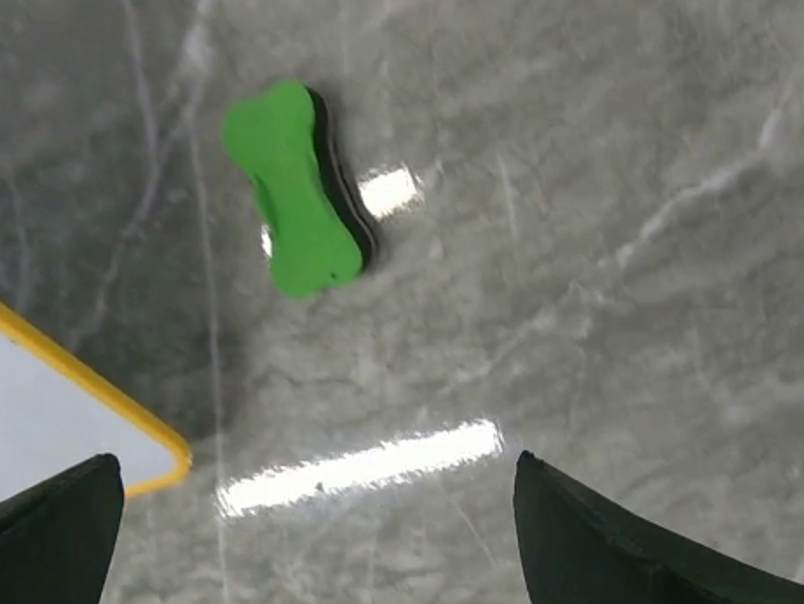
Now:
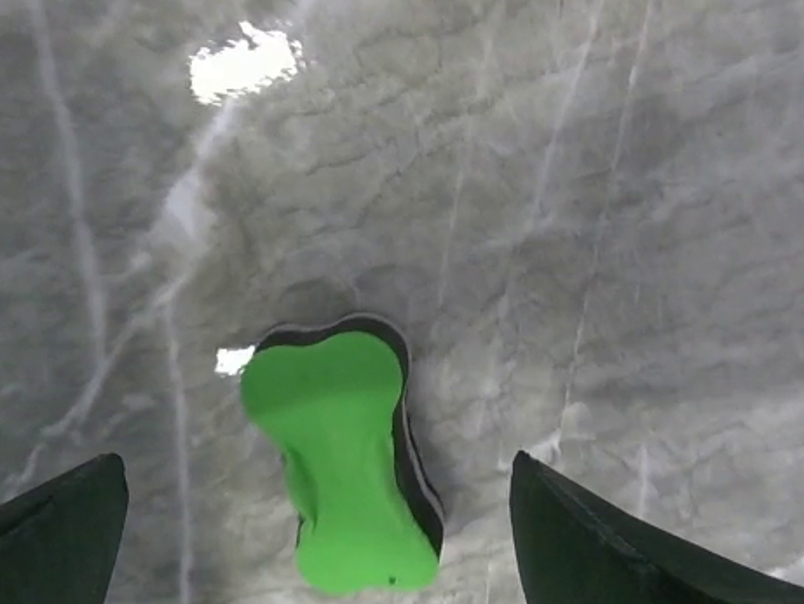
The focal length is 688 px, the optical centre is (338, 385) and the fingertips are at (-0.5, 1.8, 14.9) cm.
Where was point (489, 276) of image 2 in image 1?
[371, 48]
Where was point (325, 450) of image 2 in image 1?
[276, 172]
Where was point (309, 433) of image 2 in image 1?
[264, 160]
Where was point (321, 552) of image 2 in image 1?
[285, 260]
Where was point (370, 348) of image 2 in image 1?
[292, 89]
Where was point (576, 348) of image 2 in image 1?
[435, 87]
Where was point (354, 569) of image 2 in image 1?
[308, 272]
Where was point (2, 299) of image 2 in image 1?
[98, 138]
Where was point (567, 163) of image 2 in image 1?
out of view
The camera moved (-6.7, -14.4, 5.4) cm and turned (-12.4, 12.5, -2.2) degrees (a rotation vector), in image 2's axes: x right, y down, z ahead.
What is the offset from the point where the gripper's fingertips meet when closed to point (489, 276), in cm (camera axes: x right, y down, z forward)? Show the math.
Same point in image 1: (371, 48)
Lens distortion: small
Without the rotation = (371, 48) rotated by (12.4, -12.5, 2.2) degrees = (231, -170)
Shift in y = -170 − 276 = -446 px
Pixels from centre = -170 − 385 = -555 px
Depth = (focal length × move down − pixels from centre × move ahead) ÷ shift = (688 × (-14.4) − (-555) × 5.4) ÷ (-446) = (-9907.2 − (-2997)) ÷ (-446) = -6910.2 ÷ (-446) = 15.5 cm
Right of the camera = (x − centre x) × depth ÷ focal length = (489 − 338) × 15.5 ÷ 688 = 3.4 cm
Down from the camera = (y − centre y) × depth ÷ focal length = (276 − 385) × 15.5 ÷ 688 = -2.5 cm
Offset = (right, down, depth) − fingertips = (3.4, -2.5, 15.5) − (-0.5, 1.8, 14.9) = (3.9, -4.3, 0.6) cm
Between the fingers? no
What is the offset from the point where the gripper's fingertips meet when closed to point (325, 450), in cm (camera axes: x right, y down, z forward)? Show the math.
Same point in image 1: (276, 172)
Lens distortion: small
Without the rotation = (276, 172) rotated by (12.4, -12.5, 2.2) degrees = (117, -27)
Shift in y = -27 − 450 = -477 px
Pixels from centre = -27 − 385 = -412 px
Depth = (focal length × move down − pixels from centre × move ahead) ÷ shift = (688 × (-14.4) − (-412) × 5.4) ÷ (-477) = (-9907.2 − (-2224.8)) ÷ (-477) = -7682.4 ÷ (-477) = 16.1 cm
Right of the camera = (x − centre x) × depth ÷ focal length = (325 − 338) × 16.1 ÷ 688 = -0.3 cm
Down from the camera = (y − centre y) × depth ÷ focal length = (450 − 385) × 16.1 ÷ 688 = 1.5 cm
Offset = (right, down, depth) − fingertips = (-0.3, 1.5, 16.1) − (-0.5, 1.8, 14.9) = (0.2, -0.3, 1.2) cm
Between the fingers? maybe
